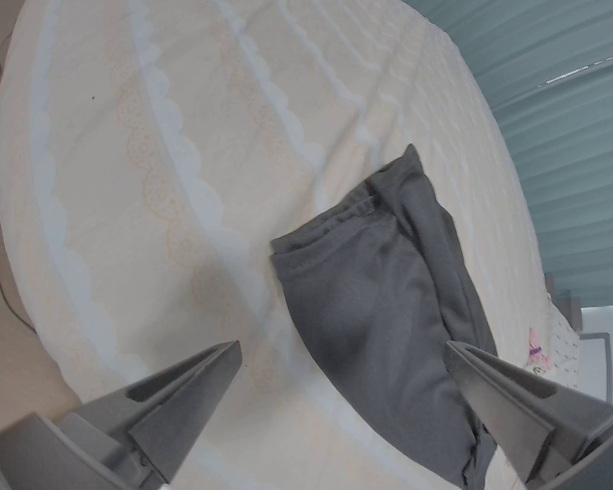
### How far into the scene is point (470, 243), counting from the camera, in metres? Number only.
0.276

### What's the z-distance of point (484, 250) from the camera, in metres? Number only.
0.308

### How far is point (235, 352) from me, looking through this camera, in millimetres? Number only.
94

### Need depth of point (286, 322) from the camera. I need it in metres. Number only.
0.126

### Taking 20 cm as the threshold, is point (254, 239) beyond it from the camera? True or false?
false

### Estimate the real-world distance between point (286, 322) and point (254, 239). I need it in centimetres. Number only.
5.1

